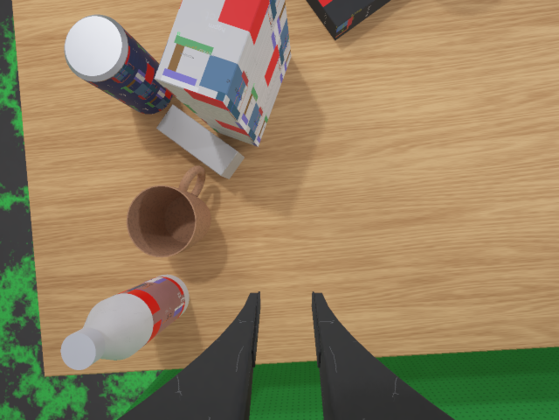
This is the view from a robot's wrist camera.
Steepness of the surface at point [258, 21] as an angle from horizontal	90°
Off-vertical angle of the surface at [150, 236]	5°
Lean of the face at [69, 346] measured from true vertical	90°
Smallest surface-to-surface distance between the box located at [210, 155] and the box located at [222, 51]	0.5 cm
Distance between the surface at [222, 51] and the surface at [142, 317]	25.0 cm
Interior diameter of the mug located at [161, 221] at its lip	7.5 cm
